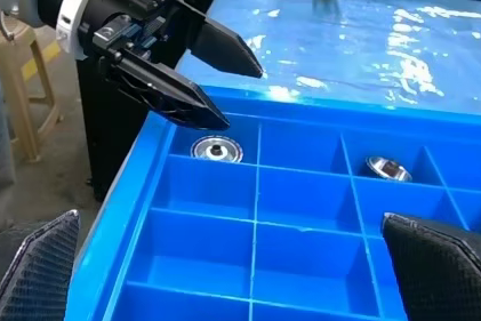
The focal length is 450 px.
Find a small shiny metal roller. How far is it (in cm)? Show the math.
Location: (385, 168)
Opposite edges: (366, 162), (411, 177)
Span in pixels = √((411 - 366)² + (177 - 162)²) = 47 px
True span ≈ 2.9 cm
Depth = focal length × true span / span in pixels = 450 × 2.9 / 47 = 27.8 cm
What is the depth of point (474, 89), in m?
0.476
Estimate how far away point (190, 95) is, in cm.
24.5
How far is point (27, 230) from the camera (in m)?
0.085
